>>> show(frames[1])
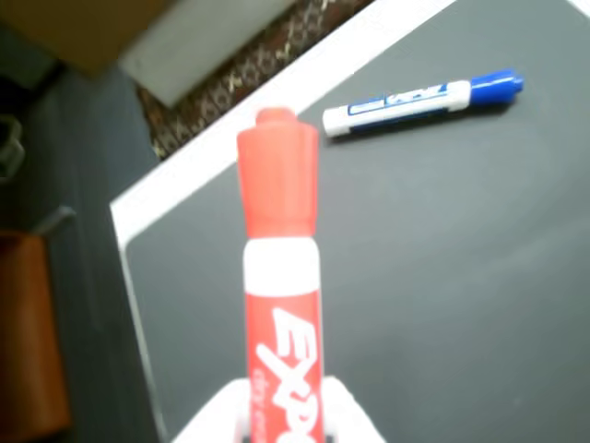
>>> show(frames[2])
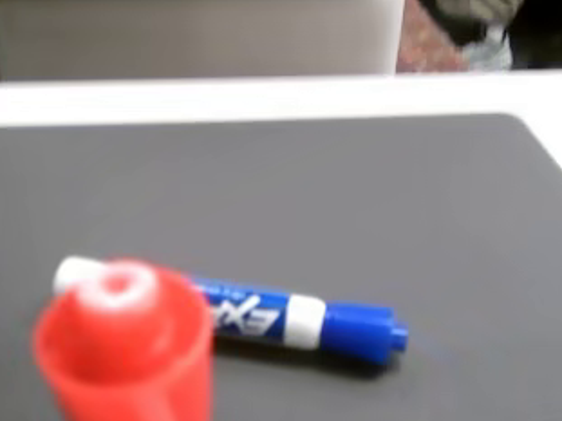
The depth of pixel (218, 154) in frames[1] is 29.8cm.
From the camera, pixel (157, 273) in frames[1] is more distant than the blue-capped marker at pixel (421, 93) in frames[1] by 9.4cm.
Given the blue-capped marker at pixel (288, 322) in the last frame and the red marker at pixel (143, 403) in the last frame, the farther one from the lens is the blue-capped marker.
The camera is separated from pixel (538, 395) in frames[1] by 16.0cm.
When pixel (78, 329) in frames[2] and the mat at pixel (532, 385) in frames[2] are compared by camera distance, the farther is the mat at pixel (532, 385) in frames[2].
